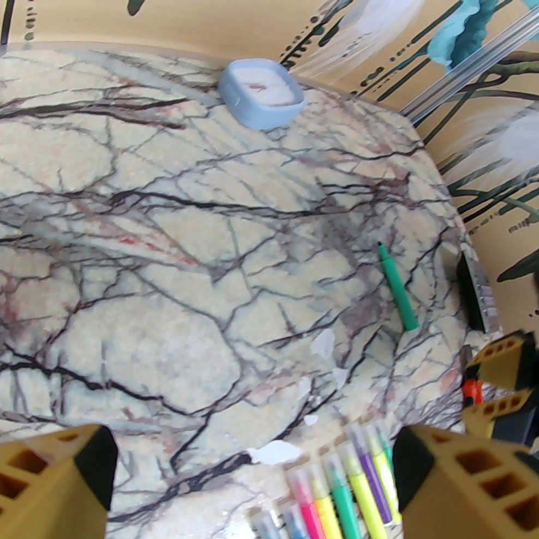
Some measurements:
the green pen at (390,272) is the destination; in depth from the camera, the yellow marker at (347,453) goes farther
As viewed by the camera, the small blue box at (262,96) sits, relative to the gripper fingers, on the right.
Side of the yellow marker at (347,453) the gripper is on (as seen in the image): left
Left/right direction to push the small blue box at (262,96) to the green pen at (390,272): right.
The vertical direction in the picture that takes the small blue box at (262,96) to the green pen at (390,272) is down.
